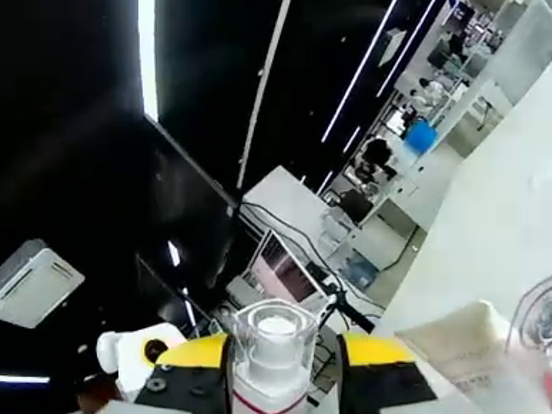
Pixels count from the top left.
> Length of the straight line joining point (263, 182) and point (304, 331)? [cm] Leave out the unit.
508.8
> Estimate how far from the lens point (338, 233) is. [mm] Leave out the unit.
4120
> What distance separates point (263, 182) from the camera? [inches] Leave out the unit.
203.3
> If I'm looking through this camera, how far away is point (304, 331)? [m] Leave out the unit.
0.105
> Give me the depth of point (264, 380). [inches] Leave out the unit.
4.1
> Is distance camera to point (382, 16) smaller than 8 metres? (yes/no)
yes
